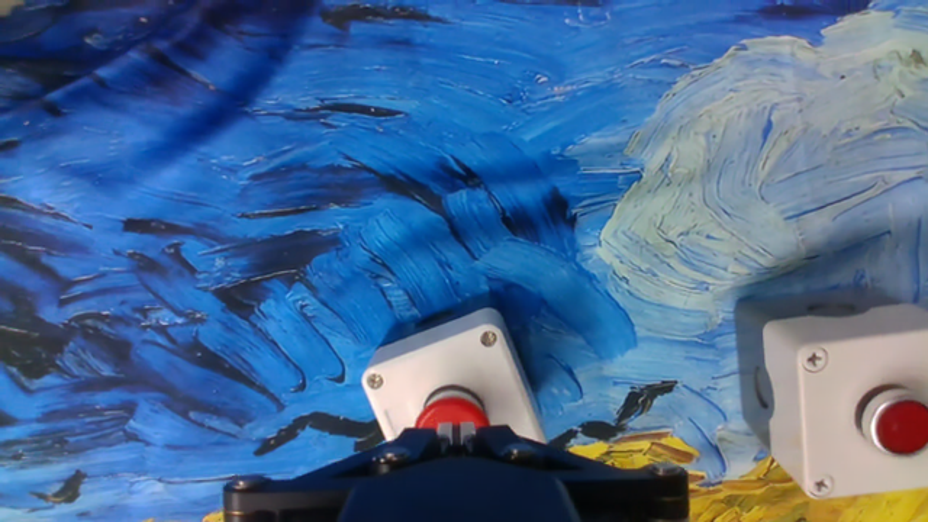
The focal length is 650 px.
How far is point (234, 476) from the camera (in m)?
0.39
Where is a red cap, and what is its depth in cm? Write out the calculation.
Position in the image: (901, 434)
Opposite edges: (901, 402), (901, 454)
Size in the image = 454 - 402 = 52 px
Actual size: about 2.3 cm
Distance = focal length * actual size / size in the image = 650 * 2.3 / 52 = 28.7 cm
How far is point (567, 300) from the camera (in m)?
0.37
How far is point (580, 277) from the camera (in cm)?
36.4
